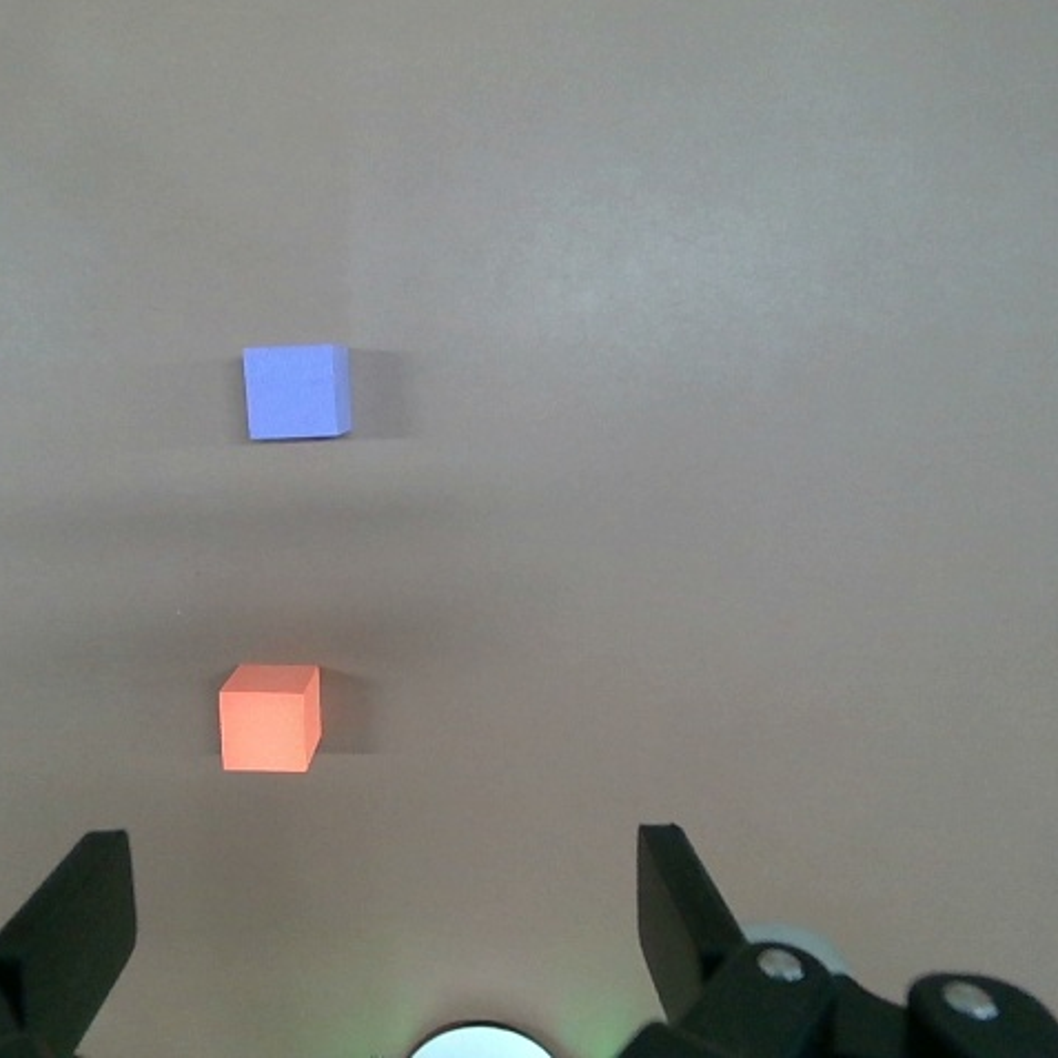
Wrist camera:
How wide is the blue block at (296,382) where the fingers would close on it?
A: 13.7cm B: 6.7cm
B: 6.7cm
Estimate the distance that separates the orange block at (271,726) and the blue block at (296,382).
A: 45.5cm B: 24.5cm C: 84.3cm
B: 24.5cm
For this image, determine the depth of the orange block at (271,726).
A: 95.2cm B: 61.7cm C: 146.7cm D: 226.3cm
B: 61.7cm
